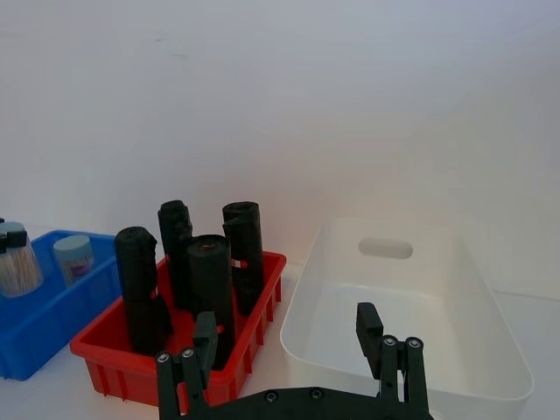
In camera coordinates, the spot at pixel (318, 210) has a depth of 57.5 cm.
In camera coordinates, the spot at pixel (380, 99) has a depth of 48.4 cm.
In camera coordinates, the spot at pixel (188, 310) has a depth of 49.8 cm.
In camera coordinates, the spot at pixel (330, 281) has a depth of 54.5 cm.
In camera coordinates, the spot at pixel (156, 100) has a depth of 57.8 cm.
In camera coordinates, the spot at pixel (499, 239) has a depth of 51.0 cm.
